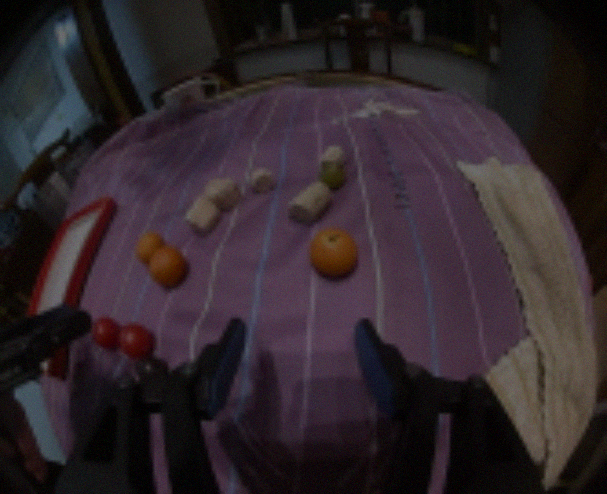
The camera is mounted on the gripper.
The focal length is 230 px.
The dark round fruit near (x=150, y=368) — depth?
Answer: around 135 mm
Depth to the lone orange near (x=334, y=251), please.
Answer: around 156 mm
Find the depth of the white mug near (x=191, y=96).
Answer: around 386 mm
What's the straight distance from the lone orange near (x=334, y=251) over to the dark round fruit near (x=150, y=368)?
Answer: around 162 mm
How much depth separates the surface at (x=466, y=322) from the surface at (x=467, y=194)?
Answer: around 58 mm
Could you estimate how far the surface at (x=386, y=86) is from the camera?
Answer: around 425 mm
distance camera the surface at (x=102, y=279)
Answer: around 218 mm
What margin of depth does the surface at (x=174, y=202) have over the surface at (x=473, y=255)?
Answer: around 99 mm
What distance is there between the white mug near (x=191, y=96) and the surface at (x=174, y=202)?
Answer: around 334 mm
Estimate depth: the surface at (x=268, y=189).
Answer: around 238 mm
